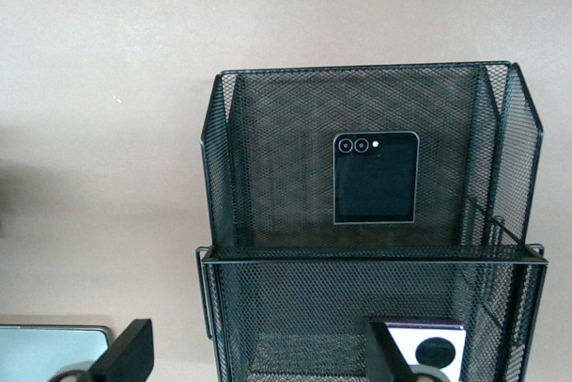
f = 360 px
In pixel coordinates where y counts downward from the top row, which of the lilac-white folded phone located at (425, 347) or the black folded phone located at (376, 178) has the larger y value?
the lilac-white folded phone
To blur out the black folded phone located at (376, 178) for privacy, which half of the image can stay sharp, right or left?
left
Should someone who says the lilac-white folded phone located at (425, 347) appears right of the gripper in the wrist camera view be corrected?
no
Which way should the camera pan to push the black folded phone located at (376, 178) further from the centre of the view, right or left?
left
